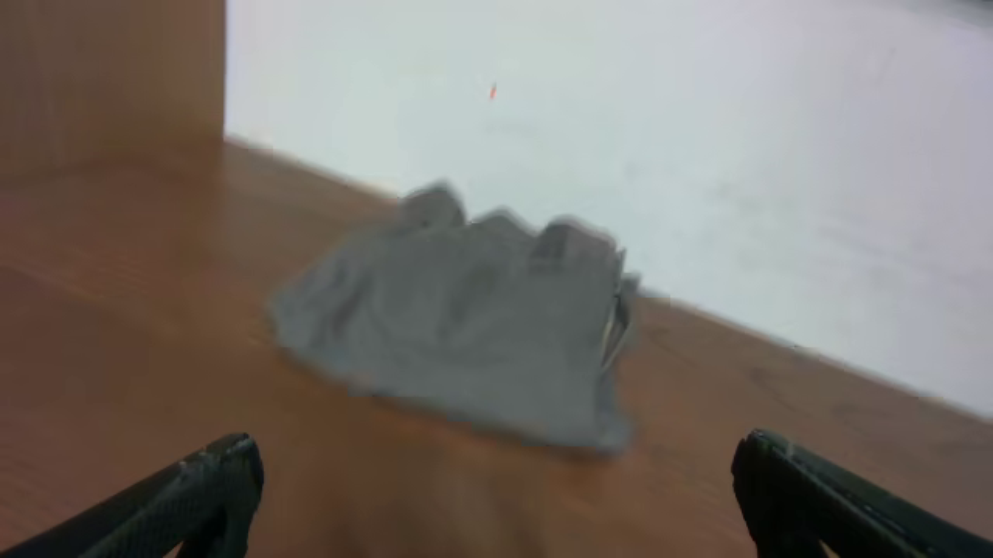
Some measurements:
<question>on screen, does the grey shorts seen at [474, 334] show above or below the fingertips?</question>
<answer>above</answer>
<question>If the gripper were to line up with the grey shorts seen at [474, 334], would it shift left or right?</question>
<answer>left</answer>
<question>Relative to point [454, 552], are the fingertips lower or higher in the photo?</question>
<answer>higher</answer>
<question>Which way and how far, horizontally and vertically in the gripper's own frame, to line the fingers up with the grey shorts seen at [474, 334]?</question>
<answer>left by 2.0 cm, then down by 12.8 cm</answer>
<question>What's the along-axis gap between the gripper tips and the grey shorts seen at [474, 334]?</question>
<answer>approx. 24.6 cm</answer>
